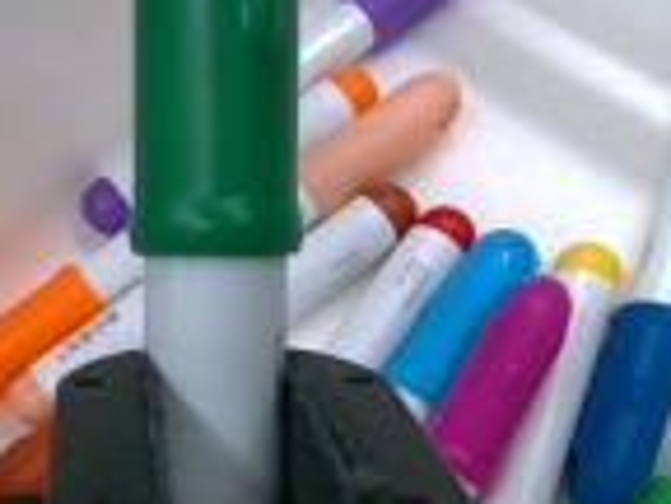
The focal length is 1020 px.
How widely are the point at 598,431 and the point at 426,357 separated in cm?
3.8

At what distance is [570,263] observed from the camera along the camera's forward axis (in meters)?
0.241

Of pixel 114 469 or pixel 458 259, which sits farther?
pixel 458 259

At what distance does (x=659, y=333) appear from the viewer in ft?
0.750

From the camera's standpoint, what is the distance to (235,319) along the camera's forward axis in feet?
0.306

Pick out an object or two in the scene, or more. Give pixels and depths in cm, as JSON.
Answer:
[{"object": "green-capped marker", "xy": [216, 156], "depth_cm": 9.4}]

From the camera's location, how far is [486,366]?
22.1 cm

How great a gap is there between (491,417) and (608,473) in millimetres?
25

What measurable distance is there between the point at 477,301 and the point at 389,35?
81 mm

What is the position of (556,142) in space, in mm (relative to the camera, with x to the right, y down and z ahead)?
(53, -26, 271)

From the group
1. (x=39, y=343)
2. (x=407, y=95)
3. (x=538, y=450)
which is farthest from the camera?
(x=407, y=95)

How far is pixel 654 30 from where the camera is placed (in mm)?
278

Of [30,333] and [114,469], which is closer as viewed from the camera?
[114,469]

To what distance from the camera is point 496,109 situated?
0.276 metres

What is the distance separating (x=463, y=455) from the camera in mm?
213

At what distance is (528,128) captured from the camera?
273 millimetres

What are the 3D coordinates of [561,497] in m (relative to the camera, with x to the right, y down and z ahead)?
(0.047, 0.052, 0.224)

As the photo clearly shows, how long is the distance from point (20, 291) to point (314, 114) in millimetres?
86
